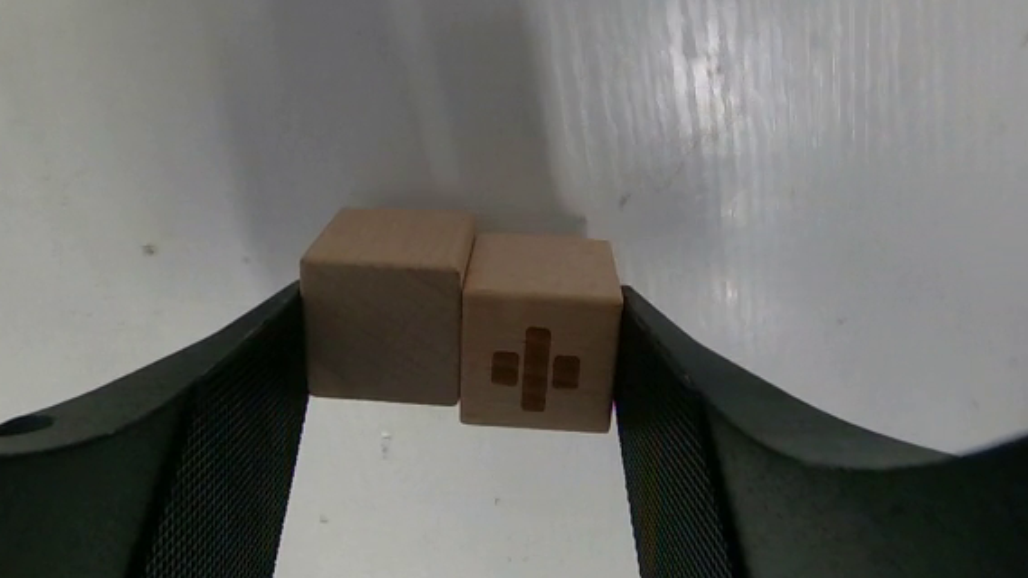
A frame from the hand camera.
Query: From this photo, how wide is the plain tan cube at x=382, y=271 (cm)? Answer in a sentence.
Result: The breadth of the plain tan cube at x=382, y=271 is about 3 cm.
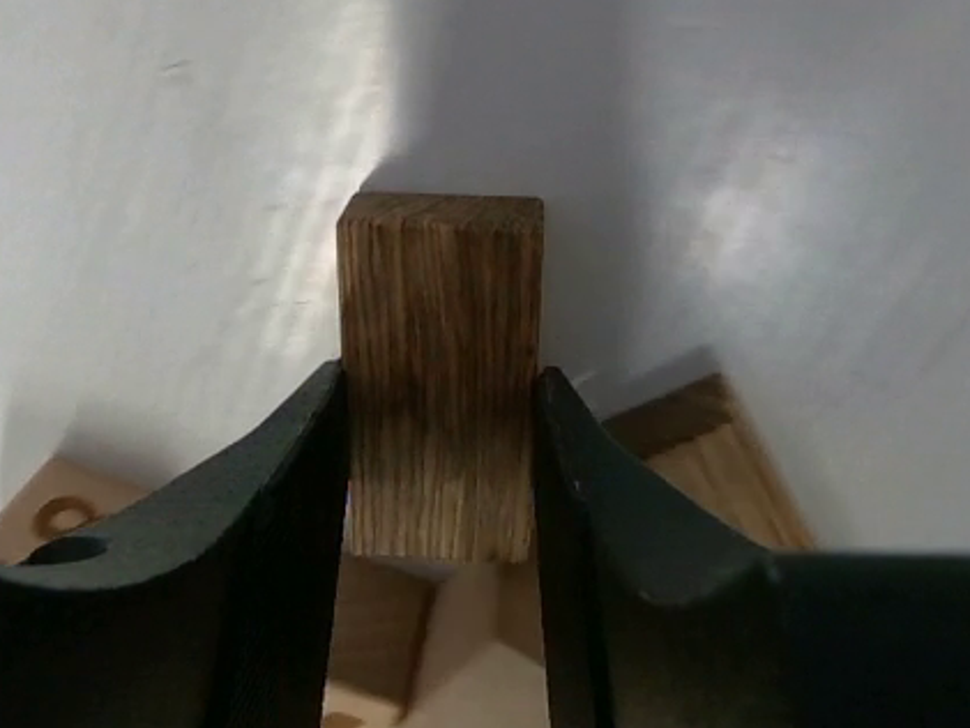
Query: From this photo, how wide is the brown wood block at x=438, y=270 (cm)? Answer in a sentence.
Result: The breadth of the brown wood block at x=438, y=270 is about 3 cm.
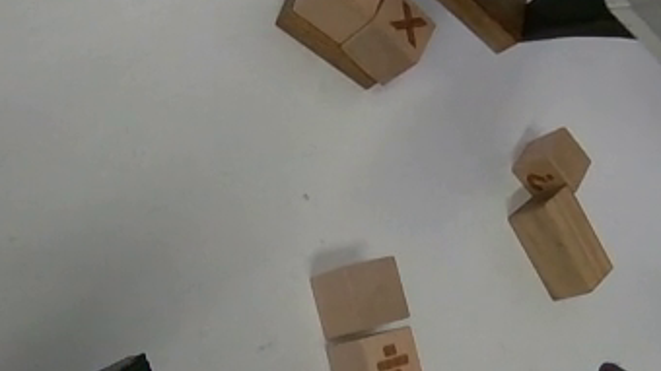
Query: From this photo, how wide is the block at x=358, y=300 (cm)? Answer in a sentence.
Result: The breadth of the block at x=358, y=300 is about 4 cm.
